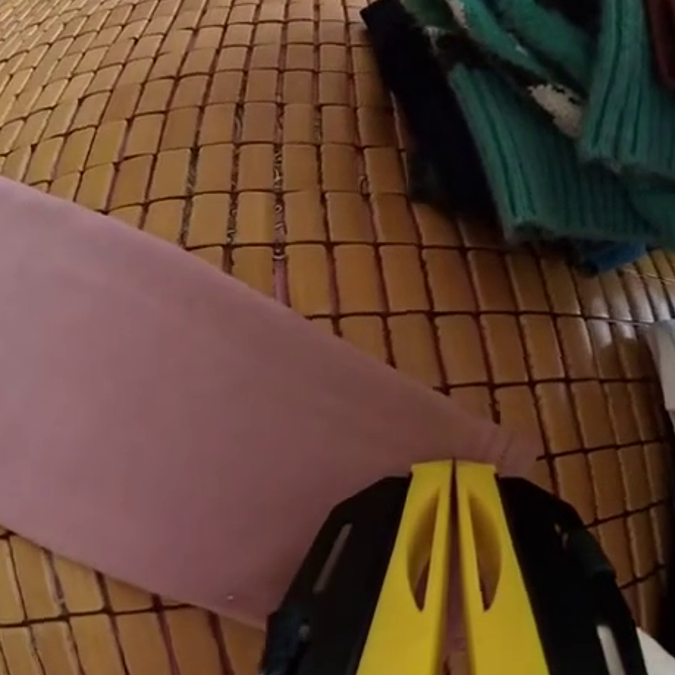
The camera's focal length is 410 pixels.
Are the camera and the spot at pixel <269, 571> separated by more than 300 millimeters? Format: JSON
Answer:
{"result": false}
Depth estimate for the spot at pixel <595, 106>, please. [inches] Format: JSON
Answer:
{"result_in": 5.4}
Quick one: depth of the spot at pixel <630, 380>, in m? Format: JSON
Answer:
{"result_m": 0.195}
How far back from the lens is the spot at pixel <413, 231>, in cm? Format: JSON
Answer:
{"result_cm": 21.3}
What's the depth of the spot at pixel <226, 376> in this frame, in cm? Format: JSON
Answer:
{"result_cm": 16.8}
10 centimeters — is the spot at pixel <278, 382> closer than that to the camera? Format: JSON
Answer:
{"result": false}
